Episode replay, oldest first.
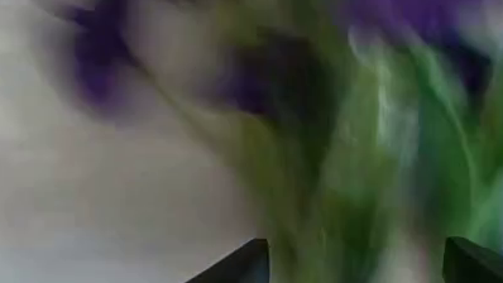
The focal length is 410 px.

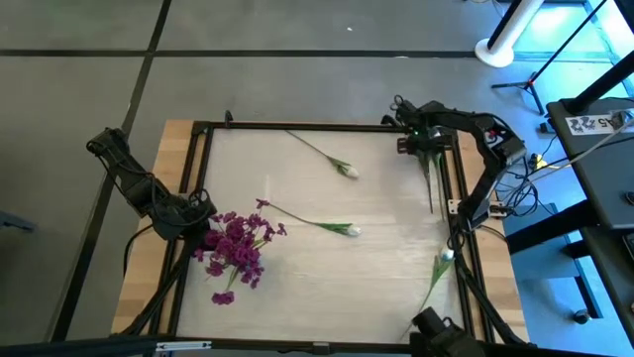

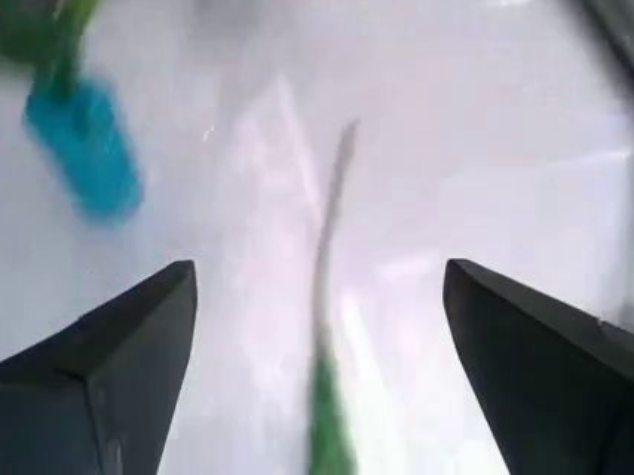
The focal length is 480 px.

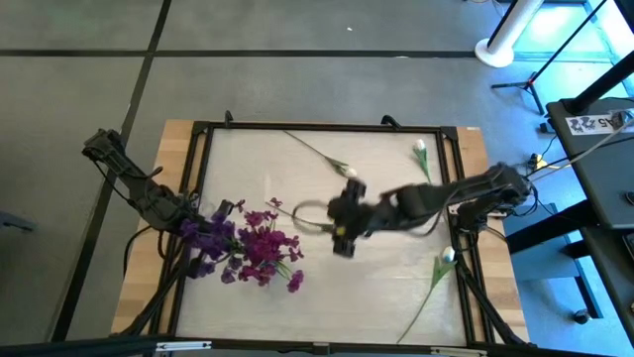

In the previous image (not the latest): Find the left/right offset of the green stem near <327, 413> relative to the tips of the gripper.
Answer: 1.2 inches to the right
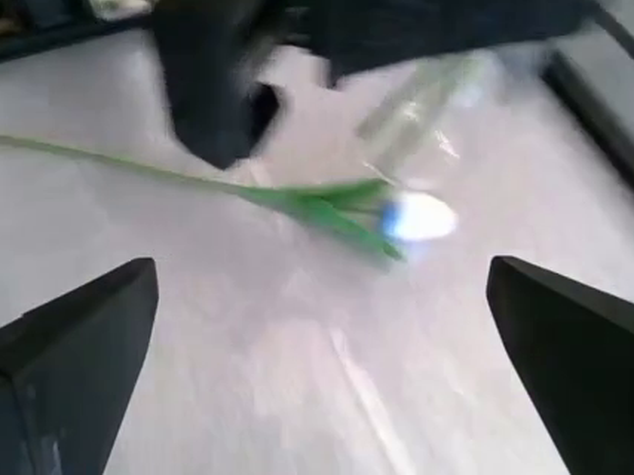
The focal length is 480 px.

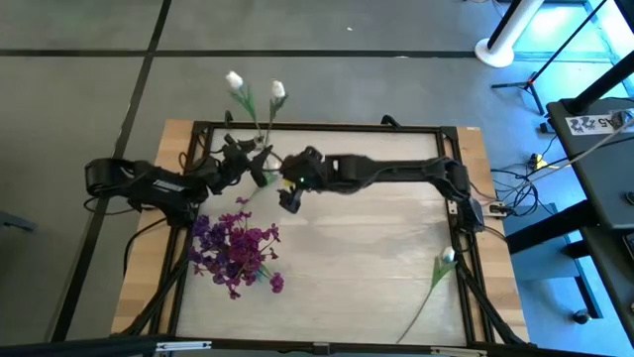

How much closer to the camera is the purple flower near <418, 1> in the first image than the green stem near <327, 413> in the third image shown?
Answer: 8.7 inches
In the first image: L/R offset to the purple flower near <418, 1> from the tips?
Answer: 0.8 inches to the right
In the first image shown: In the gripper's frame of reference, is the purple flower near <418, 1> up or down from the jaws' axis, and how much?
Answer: 2.5 inches up
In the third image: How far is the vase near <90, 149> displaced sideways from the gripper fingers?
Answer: 5.3 inches to the left
